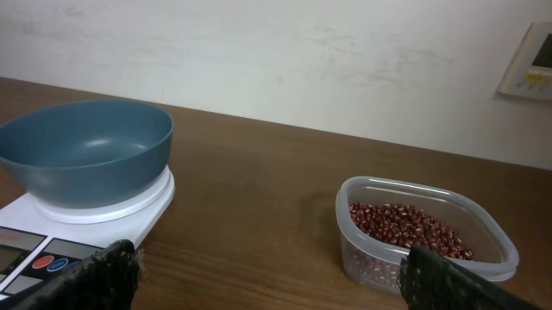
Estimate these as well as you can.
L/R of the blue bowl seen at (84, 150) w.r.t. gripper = left
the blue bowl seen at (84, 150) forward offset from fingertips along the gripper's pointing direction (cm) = 26.1
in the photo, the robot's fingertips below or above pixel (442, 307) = above
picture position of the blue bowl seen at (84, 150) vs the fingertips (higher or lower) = higher
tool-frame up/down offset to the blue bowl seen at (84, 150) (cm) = 7.5 down
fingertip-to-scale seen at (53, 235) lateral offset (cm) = 21.8 to the left
